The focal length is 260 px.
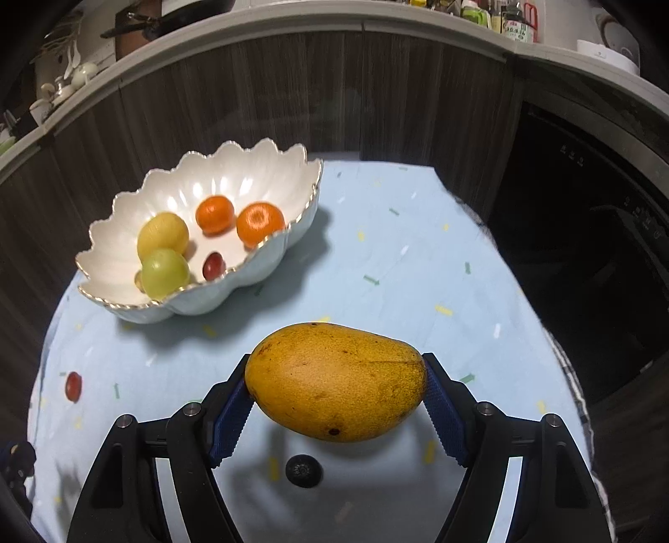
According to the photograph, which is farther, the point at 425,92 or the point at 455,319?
the point at 425,92

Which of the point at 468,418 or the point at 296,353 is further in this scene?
the point at 296,353

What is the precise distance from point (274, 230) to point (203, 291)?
0.098 meters

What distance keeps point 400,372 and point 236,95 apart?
61.0 centimetres

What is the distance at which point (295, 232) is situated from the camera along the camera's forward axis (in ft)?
0.656

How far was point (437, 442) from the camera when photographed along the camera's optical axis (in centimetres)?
13.3

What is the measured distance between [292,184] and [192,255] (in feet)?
0.444

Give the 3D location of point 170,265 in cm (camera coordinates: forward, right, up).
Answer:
(18.2, -14.0, 1.9)

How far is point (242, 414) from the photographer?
0.087 metres

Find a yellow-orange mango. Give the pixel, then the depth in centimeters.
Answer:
(334,381), 8.3 centimeters

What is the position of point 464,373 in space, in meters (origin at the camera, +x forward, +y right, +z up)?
(0.161, 0.090, -0.061)

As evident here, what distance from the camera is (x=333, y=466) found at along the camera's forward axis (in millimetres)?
127

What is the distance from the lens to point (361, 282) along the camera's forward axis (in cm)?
22.2

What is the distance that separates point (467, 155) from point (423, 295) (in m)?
0.570

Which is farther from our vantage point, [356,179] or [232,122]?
[232,122]

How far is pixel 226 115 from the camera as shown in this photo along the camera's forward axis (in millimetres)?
448

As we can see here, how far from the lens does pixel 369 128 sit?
1.682ft

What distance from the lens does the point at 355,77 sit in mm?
414
